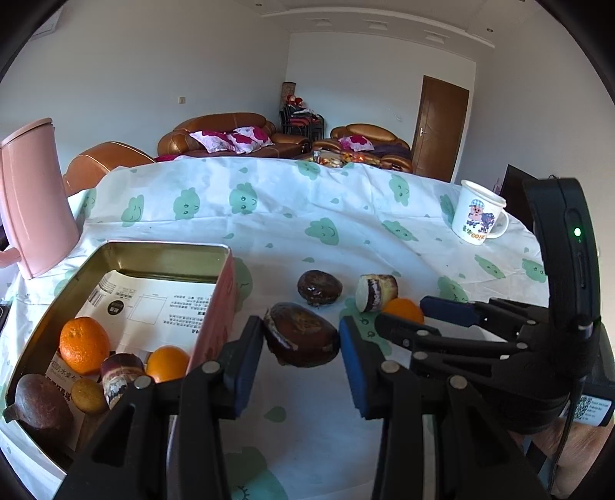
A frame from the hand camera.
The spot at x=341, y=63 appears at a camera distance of three hundred fourteen centimetres.
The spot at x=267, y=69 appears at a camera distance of three hundred eight centimetres.
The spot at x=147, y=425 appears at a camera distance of five centimetres.
